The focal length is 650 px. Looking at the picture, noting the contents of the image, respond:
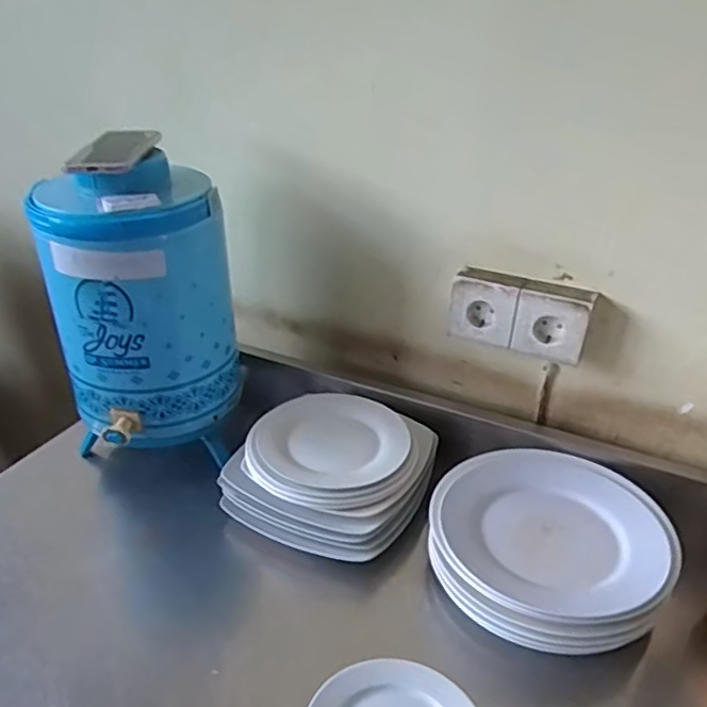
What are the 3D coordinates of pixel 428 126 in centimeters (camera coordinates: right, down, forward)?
(9.5, -28.3, 88.5)

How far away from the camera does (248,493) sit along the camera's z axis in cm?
82.6

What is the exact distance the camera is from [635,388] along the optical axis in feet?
2.758

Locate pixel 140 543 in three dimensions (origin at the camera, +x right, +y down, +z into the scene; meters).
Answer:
(-0.294, 0.264, 0.854)

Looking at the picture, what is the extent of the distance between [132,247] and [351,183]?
0.333 metres

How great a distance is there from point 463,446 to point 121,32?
1144mm

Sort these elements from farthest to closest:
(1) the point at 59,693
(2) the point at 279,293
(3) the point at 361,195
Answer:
(2) the point at 279,293
(3) the point at 361,195
(1) the point at 59,693

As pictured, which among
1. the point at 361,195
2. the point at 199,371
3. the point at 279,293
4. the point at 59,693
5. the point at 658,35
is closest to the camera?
the point at 59,693

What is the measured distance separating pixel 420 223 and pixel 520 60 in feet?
0.727

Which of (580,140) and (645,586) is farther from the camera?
(580,140)

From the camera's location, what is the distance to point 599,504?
76.7cm

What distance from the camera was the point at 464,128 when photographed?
2.826 ft

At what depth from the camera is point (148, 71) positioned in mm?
1515

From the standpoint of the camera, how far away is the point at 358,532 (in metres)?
0.792

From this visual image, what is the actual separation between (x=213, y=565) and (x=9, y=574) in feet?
0.827

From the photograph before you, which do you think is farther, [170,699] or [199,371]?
[199,371]

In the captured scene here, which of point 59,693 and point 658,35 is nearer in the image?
point 59,693

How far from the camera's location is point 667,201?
2.555ft

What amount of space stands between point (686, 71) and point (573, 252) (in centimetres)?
20.9

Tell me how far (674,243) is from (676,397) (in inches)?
7.44

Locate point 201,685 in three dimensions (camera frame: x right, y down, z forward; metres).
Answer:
(-0.164, 0.360, 0.652)

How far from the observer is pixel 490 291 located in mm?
841

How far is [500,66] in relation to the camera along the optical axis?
81.5 cm
